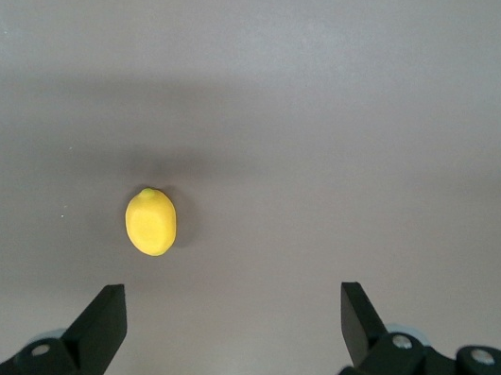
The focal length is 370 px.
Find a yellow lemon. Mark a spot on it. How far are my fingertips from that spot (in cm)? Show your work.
Where the fingertips would meet: pixel (233, 289), depth ≈ 16.4 cm
Yellow lemon: pixel (151, 211), depth ≈ 44.9 cm
Forward = object depth − fingertip depth = 44.9 − 16.4 = 28.5 cm
Right of the fingertips ≈ -11.9 cm
Down from the fingertips ≈ 0.8 cm
Total distance = √(forward² + right² + down²) = √(28.5² + (-11.9)² + 0.8²) = 30.9 cm
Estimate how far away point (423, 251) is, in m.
0.534
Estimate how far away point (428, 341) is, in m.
0.575
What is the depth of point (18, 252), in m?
0.505
